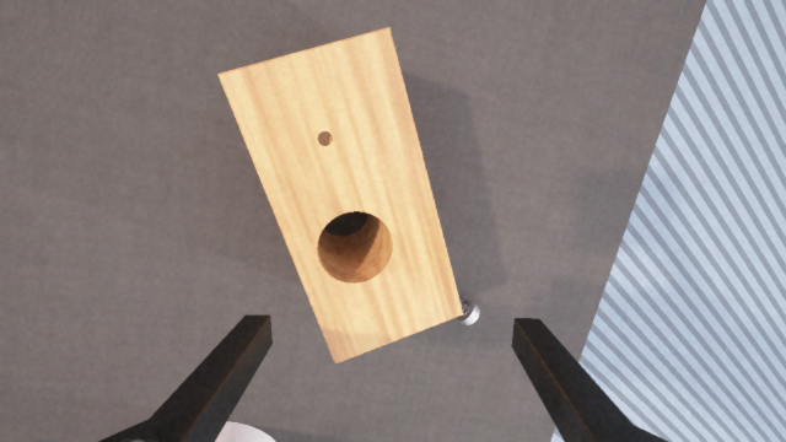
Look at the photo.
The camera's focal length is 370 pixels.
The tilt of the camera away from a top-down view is 19 degrees.
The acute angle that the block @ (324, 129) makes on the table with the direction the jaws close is 73 degrees.
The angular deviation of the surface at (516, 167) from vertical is 90 degrees.
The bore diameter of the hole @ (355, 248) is 0.02 m.
